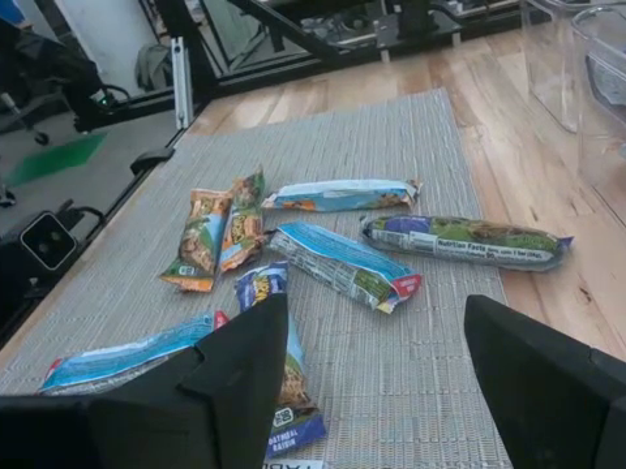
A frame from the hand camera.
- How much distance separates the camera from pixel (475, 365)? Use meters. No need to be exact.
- 0.10 m
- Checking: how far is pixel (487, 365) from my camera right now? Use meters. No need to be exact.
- 0.09 m
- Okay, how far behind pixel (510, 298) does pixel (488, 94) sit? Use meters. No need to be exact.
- 0.23 m
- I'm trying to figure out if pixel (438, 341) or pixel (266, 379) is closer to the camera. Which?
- pixel (266, 379)
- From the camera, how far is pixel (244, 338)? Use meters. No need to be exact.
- 0.08 m
